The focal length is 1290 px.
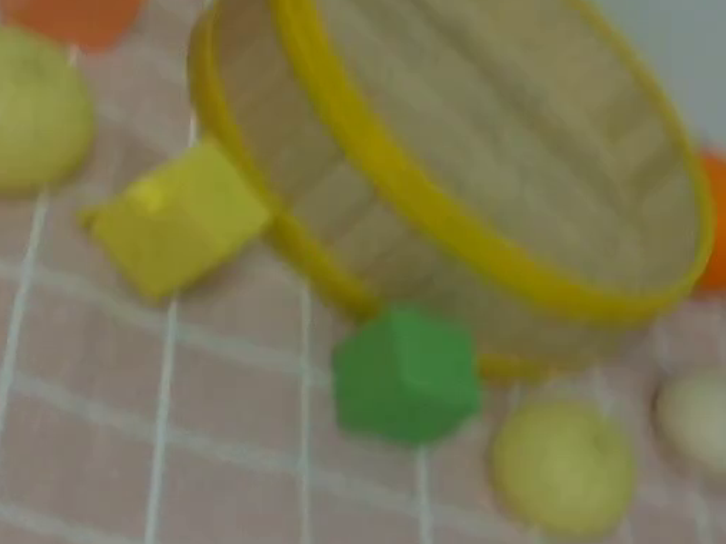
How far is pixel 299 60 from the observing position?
1.459 ft

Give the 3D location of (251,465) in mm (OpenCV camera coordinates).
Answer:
(-33, 59, 403)

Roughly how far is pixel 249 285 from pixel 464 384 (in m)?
0.081

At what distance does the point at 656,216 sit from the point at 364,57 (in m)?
0.173

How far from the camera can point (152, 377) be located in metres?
0.399

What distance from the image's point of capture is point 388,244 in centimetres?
43.5

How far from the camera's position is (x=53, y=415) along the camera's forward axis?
1.212 feet

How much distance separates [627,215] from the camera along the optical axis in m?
0.585

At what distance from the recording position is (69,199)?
0.418 metres

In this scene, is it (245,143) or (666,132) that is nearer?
(245,143)

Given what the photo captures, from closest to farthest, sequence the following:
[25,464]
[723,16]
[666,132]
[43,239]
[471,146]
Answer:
1. [25,464]
2. [43,239]
3. [471,146]
4. [666,132]
5. [723,16]

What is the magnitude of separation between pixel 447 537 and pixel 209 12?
0.216 metres

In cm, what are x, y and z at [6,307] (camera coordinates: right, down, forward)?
(-9.9, 1.0, 38.1)

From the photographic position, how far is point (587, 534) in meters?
0.454

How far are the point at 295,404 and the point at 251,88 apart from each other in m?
0.115

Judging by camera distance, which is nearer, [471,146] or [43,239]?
[43,239]

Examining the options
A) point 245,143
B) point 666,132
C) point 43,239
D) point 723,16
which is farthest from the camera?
point 723,16

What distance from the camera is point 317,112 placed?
0.439 meters

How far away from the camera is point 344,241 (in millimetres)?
445

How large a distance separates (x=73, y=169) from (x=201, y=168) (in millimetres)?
38

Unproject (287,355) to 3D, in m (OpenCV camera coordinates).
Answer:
(-0.025, 0.028, 0.440)

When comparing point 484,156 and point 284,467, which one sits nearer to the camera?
point 284,467

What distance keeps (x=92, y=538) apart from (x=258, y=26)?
19.9 centimetres
